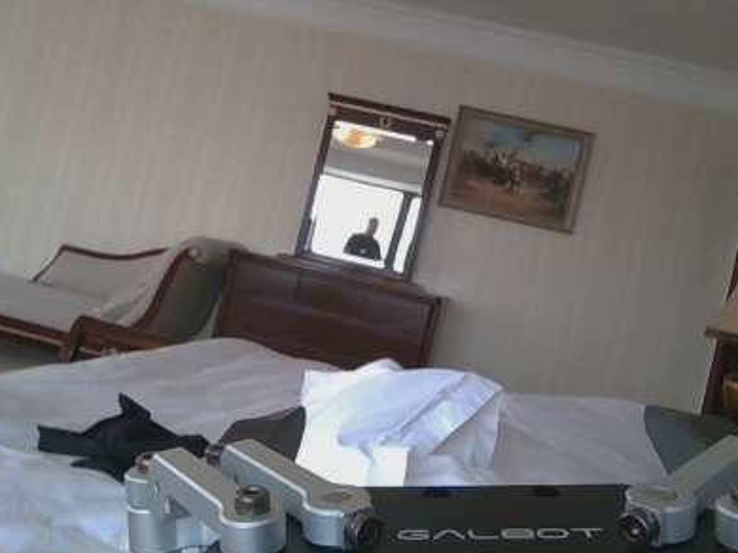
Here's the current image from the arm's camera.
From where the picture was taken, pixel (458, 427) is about 97.5 cm away.
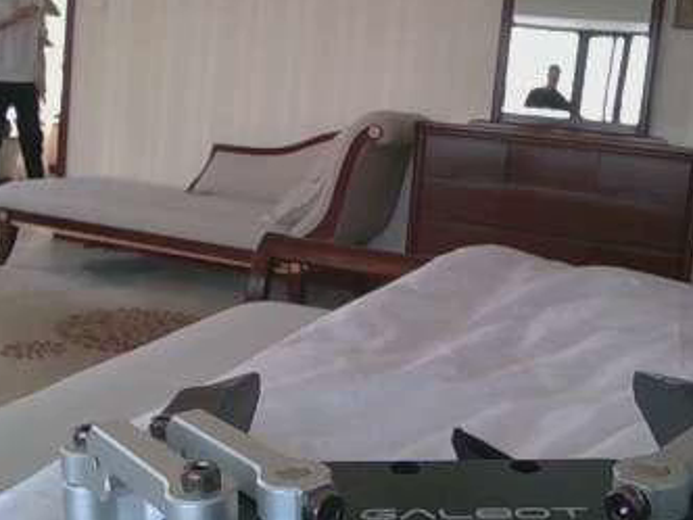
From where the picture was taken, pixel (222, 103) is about 410.6 cm away.
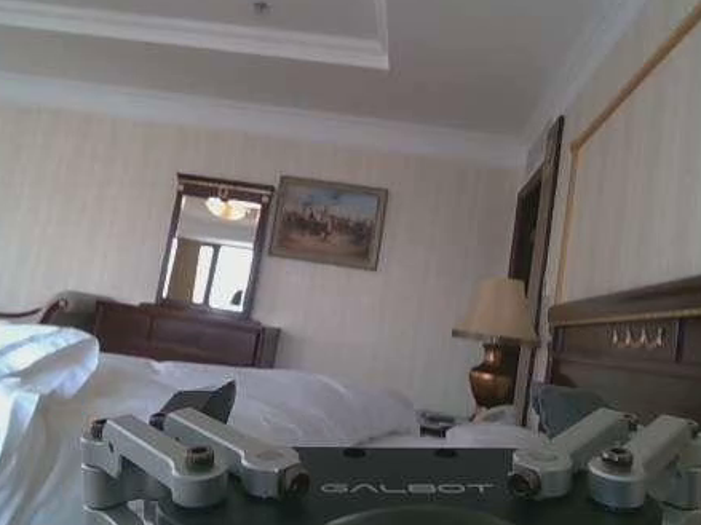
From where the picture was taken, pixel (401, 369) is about 433.1 cm away.
